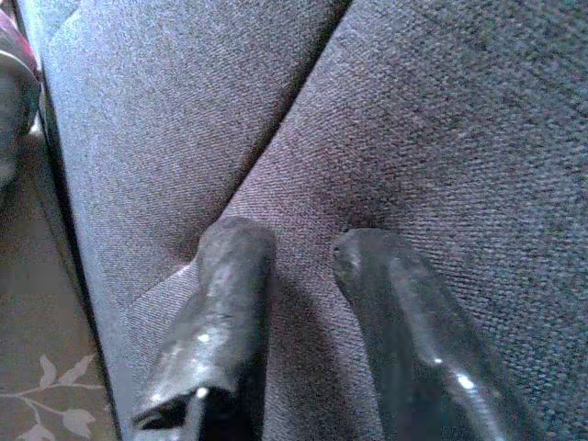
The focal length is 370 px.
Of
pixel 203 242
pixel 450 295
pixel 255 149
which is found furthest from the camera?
pixel 255 149

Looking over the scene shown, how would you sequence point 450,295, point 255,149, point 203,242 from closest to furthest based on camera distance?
point 450,295 → point 203,242 → point 255,149

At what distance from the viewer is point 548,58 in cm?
7.0

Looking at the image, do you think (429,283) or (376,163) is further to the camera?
(376,163)

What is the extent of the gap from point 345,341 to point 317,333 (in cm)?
1.0

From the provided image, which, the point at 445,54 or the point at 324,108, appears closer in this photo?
the point at 445,54

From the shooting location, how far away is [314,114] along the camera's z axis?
10.7 cm

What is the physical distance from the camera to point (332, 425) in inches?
4.28

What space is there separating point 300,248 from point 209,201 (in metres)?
0.048

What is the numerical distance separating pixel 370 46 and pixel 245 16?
1.91 inches

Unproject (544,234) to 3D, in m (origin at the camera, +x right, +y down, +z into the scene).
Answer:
(0.054, 0.004, 0.078)

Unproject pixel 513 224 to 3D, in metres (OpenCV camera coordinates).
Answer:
(0.049, 0.002, 0.082)

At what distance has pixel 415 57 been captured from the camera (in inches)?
3.28

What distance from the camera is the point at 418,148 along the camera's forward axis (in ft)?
0.291

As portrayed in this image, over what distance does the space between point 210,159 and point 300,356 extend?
0.254ft

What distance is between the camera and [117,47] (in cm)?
17.0

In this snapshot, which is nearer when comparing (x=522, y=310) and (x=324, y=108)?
(x=522, y=310)

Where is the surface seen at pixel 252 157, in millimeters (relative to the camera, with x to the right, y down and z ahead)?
(-15, -21, 130)

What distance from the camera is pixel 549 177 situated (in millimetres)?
73

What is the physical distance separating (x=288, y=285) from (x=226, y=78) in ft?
0.242

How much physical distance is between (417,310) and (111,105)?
175 millimetres

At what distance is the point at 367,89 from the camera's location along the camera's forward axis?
0.304 feet

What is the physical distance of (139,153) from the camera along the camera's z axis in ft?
0.546
